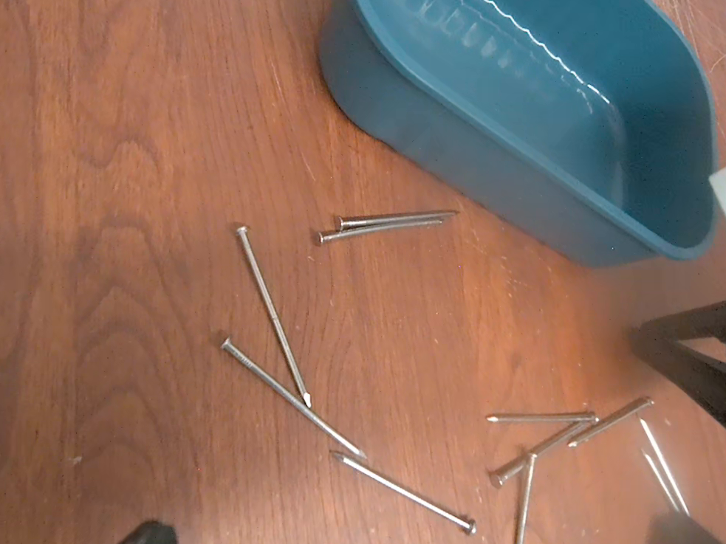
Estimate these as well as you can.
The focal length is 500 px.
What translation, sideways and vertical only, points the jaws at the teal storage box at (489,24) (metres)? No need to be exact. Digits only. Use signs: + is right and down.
(+0.05, -0.06)
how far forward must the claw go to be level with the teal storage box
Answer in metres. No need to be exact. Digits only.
0.29
